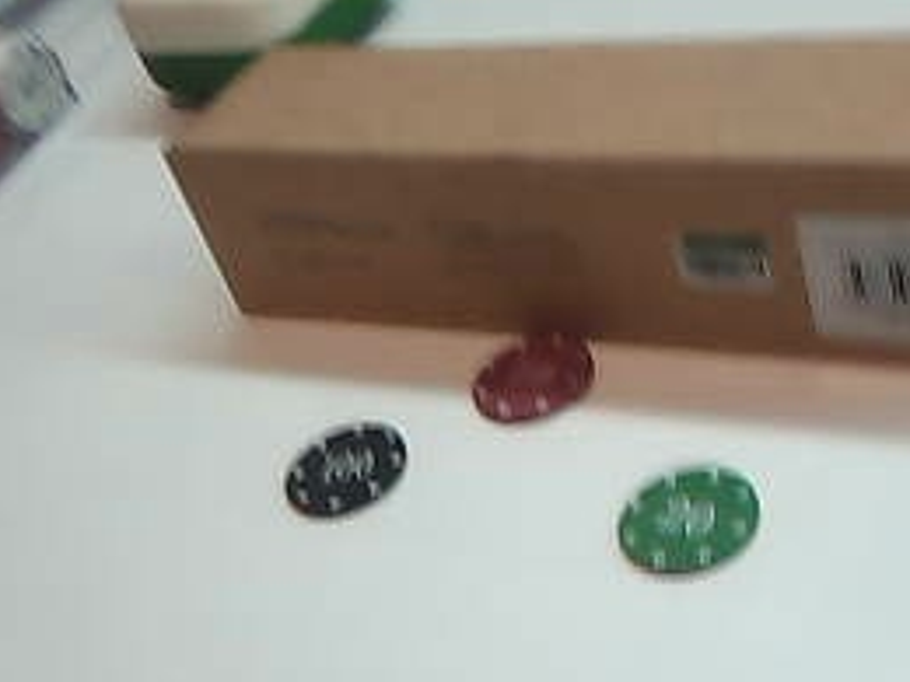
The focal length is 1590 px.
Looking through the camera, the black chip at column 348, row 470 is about 48.0 centimeters away.
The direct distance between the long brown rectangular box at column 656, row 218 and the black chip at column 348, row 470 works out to 12.0 centimeters.
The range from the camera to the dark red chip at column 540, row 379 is 48.6 centimeters.
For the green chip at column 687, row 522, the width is 3.9 centimeters.
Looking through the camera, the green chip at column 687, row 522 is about 42.4 centimeters away.
